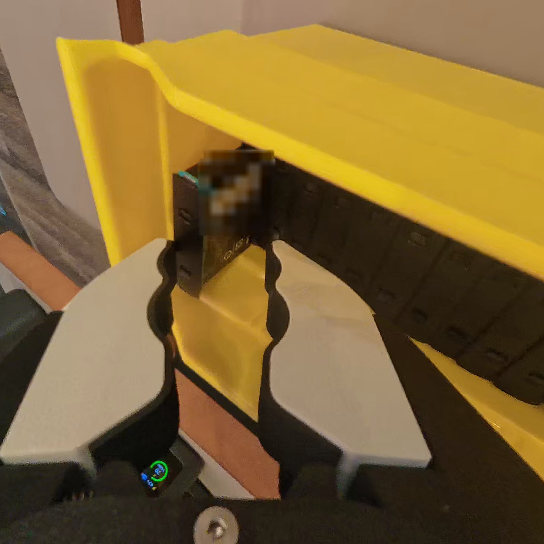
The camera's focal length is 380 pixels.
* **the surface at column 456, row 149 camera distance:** 7.4 cm
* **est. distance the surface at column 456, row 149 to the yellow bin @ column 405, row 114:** 1.6 cm
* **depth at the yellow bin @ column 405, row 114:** 8.4 cm
